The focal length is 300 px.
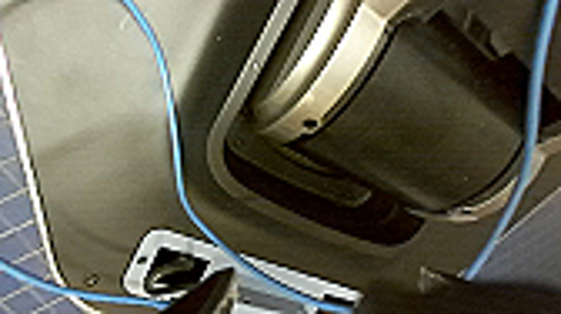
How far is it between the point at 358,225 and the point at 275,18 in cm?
19.5

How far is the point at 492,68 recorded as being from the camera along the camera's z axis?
0.167 m

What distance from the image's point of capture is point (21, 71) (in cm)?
17.7

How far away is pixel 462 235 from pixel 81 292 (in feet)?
1.159

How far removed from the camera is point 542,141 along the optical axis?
0.180 m

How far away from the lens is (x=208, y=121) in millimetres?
195

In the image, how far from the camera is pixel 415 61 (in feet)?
0.476

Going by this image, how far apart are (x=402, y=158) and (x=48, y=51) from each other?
0.220 meters

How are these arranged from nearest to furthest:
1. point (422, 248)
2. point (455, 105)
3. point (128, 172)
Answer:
point (455, 105), point (128, 172), point (422, 248)

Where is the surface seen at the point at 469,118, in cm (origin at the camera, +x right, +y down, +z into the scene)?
(10.7, -2.5, 16.5)

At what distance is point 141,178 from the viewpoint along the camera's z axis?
0.695 feet

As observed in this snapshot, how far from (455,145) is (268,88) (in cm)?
11.3

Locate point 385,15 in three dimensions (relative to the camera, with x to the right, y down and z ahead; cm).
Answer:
(4.8, -6.5, 13.0)

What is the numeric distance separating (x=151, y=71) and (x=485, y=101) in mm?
204

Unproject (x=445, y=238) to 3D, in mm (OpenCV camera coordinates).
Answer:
(182, 80, 318)

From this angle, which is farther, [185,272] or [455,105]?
[185,272]

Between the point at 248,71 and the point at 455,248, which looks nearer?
the point at 248,71

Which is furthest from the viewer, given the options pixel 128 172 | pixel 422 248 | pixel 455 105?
pixel 422 248

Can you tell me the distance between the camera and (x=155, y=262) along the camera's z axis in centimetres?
22.4

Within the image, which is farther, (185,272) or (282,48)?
(185,272)

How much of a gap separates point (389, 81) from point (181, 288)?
8.03 inches

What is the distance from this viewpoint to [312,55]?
14.5cm

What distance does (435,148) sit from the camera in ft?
0.556
